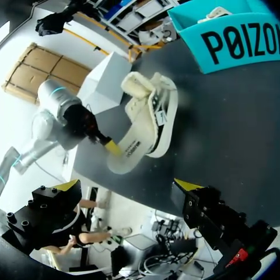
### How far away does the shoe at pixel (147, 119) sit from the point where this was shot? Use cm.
31.8 centimeters

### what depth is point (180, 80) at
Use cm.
35.8 centimeters

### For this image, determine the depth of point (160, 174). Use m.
0.309 meters

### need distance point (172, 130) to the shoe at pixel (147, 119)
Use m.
0.074 meters

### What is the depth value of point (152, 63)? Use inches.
19.7 inches

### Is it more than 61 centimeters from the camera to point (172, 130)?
no

